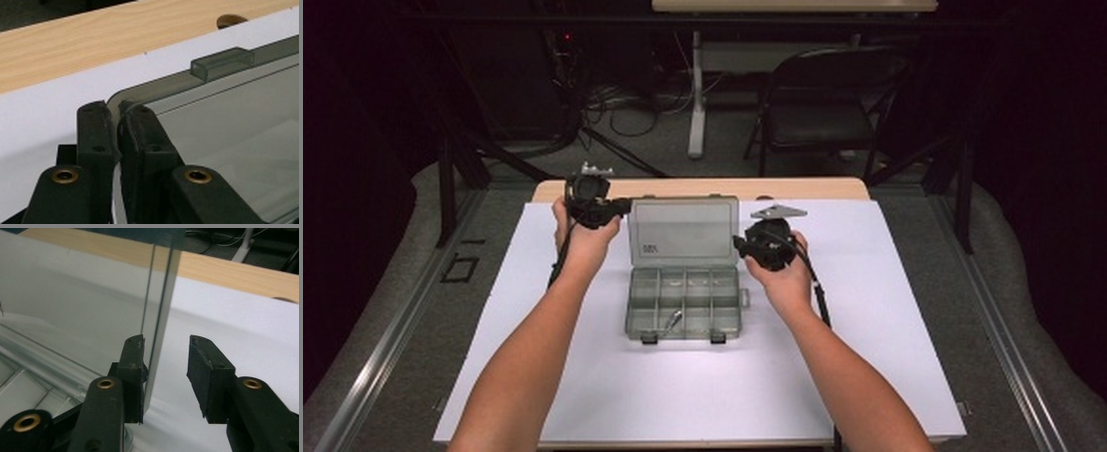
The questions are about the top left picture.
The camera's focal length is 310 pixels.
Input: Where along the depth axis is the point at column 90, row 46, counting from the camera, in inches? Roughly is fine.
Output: 14 in
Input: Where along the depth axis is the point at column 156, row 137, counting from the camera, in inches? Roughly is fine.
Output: 3 in
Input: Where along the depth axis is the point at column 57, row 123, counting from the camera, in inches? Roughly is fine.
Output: 10 in
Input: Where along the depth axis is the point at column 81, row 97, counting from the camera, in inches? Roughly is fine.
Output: 11 in
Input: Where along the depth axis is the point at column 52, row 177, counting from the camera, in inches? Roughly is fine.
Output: 3 in
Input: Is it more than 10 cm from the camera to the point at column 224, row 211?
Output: No
